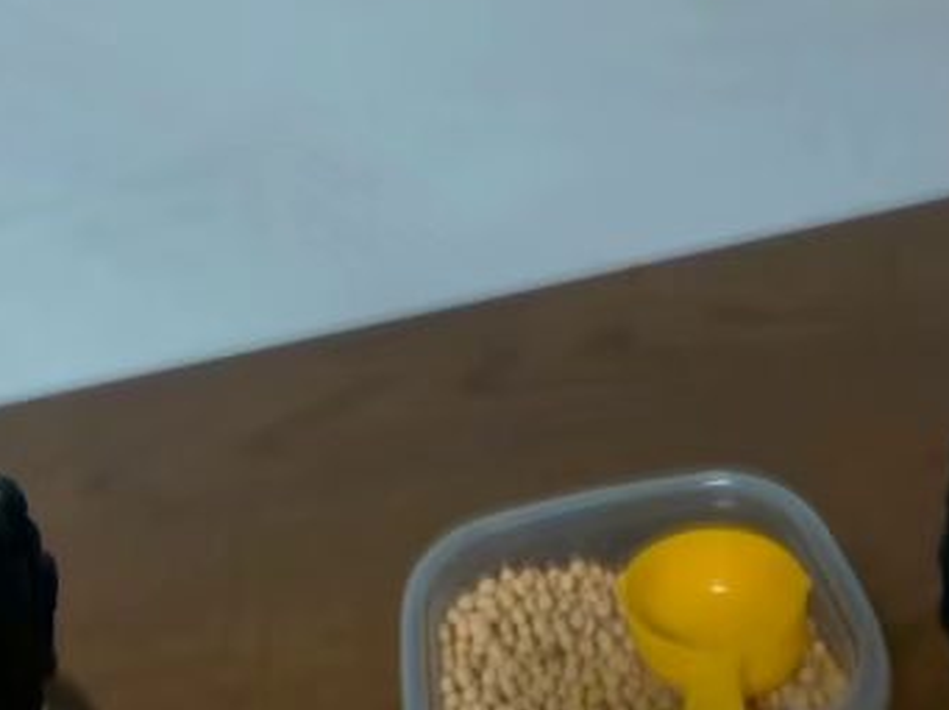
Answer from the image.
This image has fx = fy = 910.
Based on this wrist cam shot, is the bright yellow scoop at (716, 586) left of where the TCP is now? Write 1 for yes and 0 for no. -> 0
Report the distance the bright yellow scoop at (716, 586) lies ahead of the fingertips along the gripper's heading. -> 0.172 metres.
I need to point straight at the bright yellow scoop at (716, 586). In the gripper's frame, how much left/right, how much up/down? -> Right: 0.091 metres and down: 0.182 metres.
